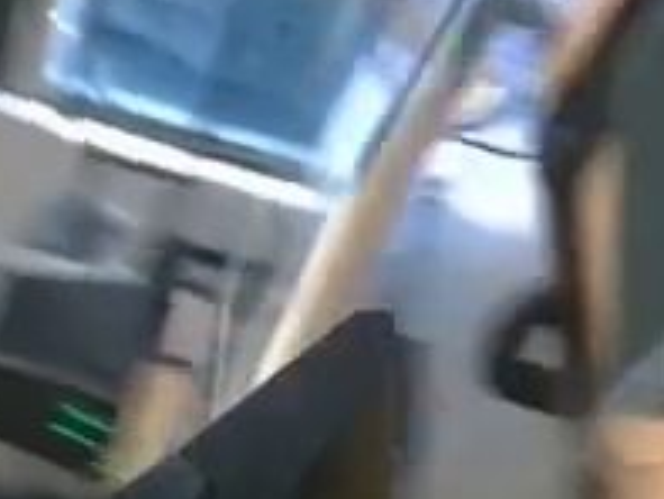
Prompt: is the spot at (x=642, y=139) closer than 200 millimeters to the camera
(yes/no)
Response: No

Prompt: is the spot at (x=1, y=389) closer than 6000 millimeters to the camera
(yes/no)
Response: Yes

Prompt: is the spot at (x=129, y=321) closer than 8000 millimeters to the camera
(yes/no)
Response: Yes

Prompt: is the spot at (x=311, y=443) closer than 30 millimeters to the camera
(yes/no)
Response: No

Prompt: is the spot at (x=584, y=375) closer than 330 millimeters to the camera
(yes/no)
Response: No

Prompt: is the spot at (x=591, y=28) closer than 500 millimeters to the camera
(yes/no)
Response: No

